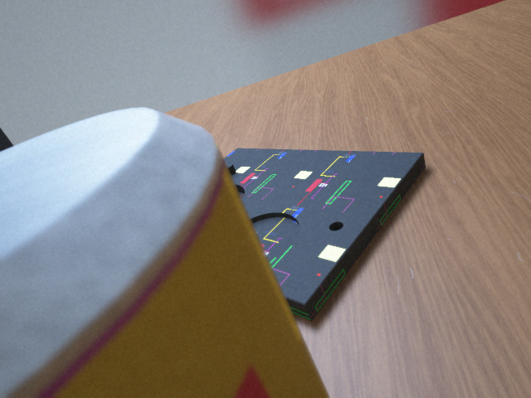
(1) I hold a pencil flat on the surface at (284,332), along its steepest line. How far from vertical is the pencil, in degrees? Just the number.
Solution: 0
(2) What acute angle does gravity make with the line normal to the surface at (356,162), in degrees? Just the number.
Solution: 0
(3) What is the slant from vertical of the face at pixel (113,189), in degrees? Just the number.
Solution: 45
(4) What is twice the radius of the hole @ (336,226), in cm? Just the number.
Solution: 0.8
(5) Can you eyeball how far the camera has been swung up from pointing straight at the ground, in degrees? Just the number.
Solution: 62
